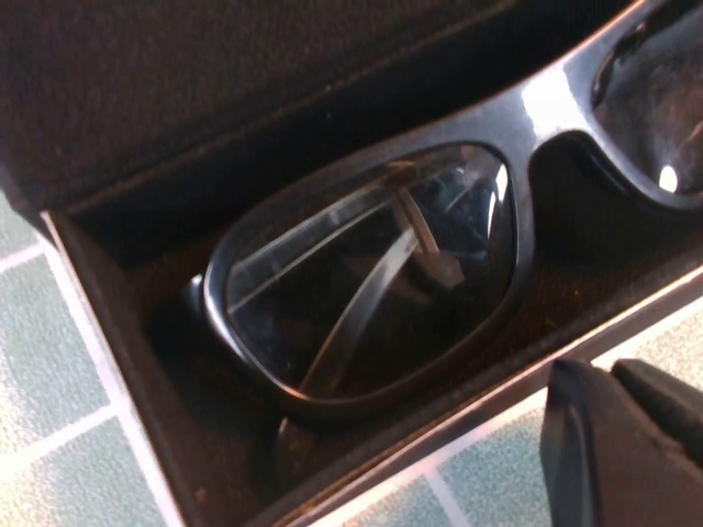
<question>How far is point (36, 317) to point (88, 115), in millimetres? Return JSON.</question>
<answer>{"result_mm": 59}</answer>
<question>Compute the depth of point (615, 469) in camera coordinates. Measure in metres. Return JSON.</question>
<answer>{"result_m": 0.078}</answer>
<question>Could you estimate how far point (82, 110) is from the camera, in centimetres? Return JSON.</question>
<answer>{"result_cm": 11.4}</answer>
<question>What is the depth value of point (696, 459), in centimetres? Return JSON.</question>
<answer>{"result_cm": 8.1}</answer>
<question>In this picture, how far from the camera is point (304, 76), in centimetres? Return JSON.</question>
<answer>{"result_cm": 12.1}</answer>
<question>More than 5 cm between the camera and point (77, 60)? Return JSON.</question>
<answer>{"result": true}</answer>
